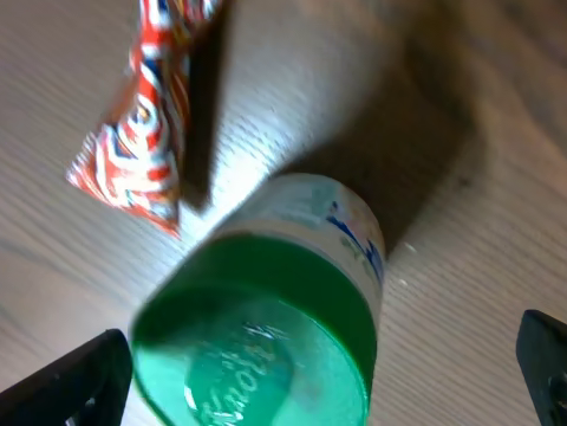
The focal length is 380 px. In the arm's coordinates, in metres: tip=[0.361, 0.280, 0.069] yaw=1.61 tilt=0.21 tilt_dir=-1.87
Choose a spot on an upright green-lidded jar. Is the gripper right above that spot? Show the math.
Upright green-lidded jar: at (255, 317)
Spot straight below the gripper: (312, 352)
Offset right in the image ≈ -0.011 m
Offset up in the image ≈ 0.013 m
Image right, in the arm's axes = (cos(yaw), sin(yaw)) = (cos(1.61), sin(1.61)) = (-0.039, 0.999)
Image up, in the arm's axes = (-sin(yaw), cos(yaw)) = (-0.999, -0.039)
Move = offset right * image right + offset up * image up = -0.011 * (-0.039, 0.999) + 0.013 * (-0.999, -0.039) = (-0.013, -0.011) m
New position = tip + move = (0.361, 0.280) + (-0.013, -0.011) = (0.348, 0.269) m
Distance to move = sqrt((-0.013)^2 + (-0.011)^2) = 0.017 m
Lined up (within 0.02 m)? 0.017 < 0.02, so yes
